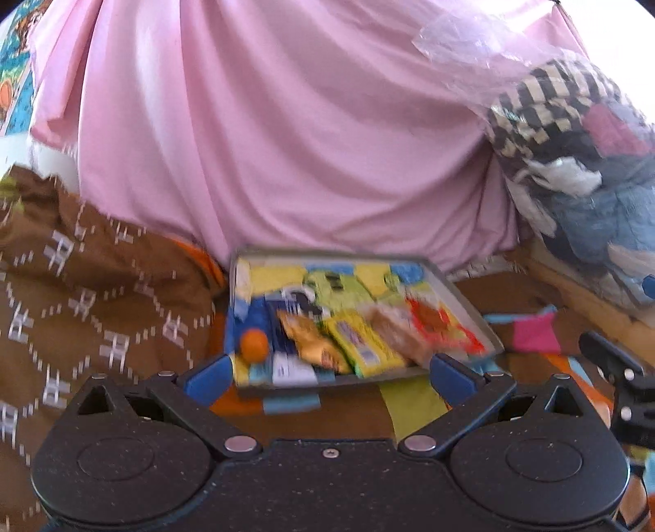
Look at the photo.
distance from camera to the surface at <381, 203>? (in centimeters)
Roughly 49.3 cm.

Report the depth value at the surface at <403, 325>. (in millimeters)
Roughly 352 mm.

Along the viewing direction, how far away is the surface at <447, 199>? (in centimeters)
Roughly 55.0 cm.

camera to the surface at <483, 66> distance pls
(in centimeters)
Roughly 35.8 cm.

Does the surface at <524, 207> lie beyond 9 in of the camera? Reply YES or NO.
YES.

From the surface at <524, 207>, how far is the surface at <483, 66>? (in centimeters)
Roughly 27.2 cm.

